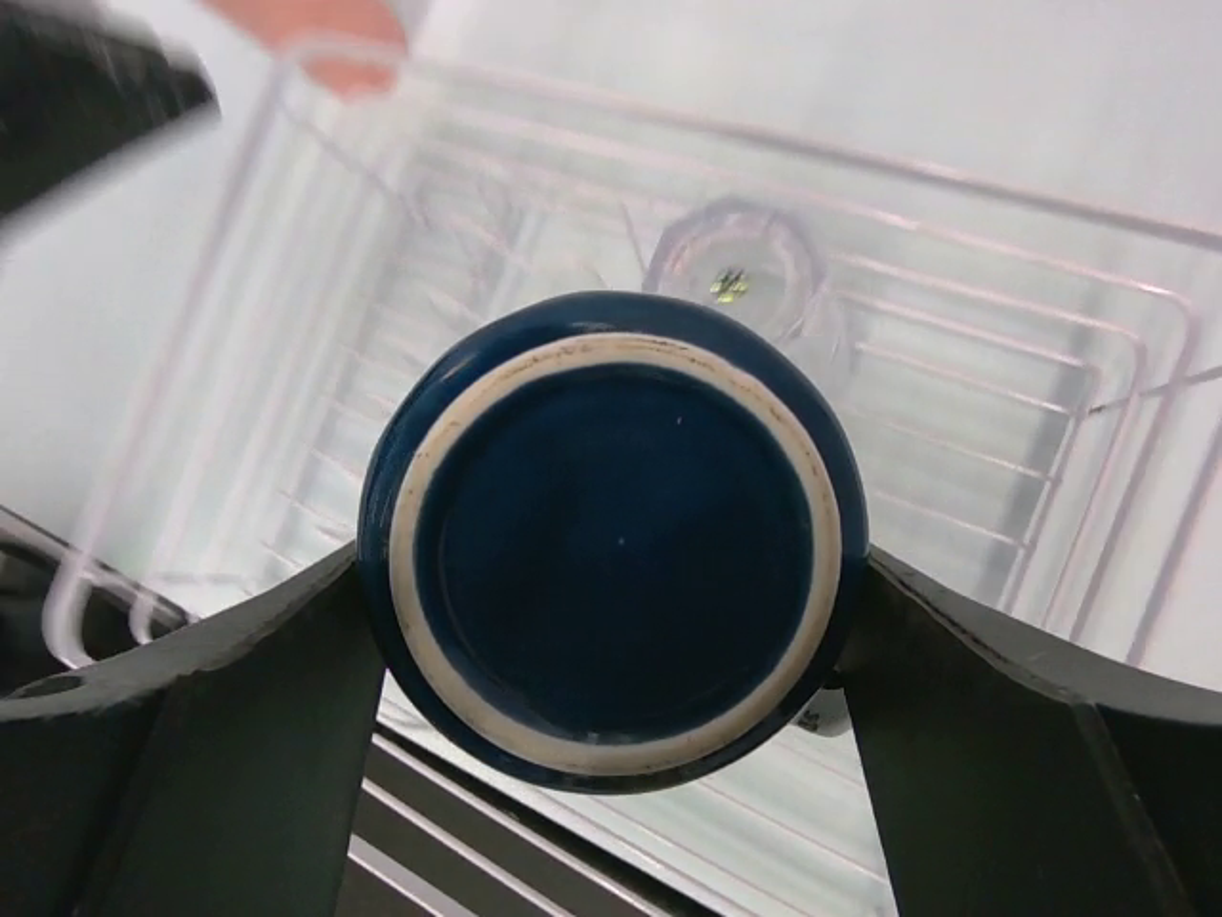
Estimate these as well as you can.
For the shortest reach from an image edge to the dish rack near (990,333), should the arm enter from the right or left edge?
[A] left [B] right
=> B
After spinning the image a full circle, would the dish rack near (990,333) lie left or right of centre?
[A] left [B] right
=> B
